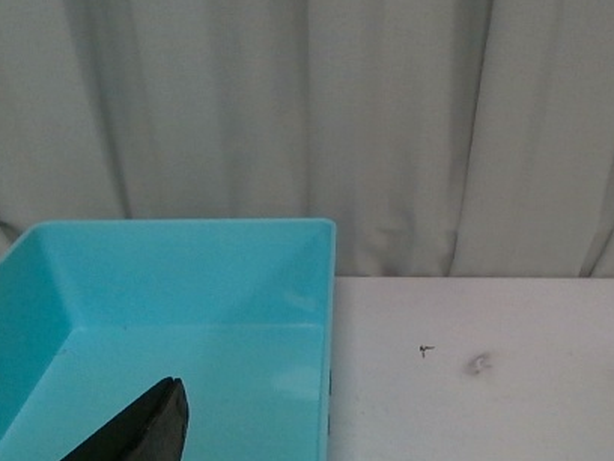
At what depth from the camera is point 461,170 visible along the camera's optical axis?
1.686 feet

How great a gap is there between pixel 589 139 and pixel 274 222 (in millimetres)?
267

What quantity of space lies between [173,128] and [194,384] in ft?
0.679

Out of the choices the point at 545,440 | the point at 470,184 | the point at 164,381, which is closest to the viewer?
the point at 164,381

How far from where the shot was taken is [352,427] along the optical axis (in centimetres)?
42.6

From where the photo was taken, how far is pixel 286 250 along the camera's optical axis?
1.612 feet

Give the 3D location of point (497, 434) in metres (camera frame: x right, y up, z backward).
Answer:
(0.136, -0.146, -0.413)

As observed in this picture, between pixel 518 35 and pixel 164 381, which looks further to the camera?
pixel 518 35

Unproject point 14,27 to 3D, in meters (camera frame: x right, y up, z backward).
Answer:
(-0.215, 0.149, -0.469)

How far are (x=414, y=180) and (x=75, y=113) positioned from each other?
281 millimetres

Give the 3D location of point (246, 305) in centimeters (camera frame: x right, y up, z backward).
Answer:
(-5.2, -6.4, -52.2)

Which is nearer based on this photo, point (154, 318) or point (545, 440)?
point (545, 440)

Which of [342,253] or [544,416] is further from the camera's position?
[342,253]

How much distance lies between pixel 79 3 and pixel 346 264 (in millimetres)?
309

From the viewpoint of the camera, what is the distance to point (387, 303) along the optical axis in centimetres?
55.8

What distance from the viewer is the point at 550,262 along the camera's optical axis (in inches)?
22.44

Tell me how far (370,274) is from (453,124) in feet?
0.570

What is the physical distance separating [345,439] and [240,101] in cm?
27.2

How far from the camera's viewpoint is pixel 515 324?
522 mm

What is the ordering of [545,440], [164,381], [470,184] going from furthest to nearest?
1. [470,184]
2. [545,440]
3. [164,381]

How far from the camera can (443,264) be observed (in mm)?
575

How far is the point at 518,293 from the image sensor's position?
22.18 inches

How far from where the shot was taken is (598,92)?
456 millimetres
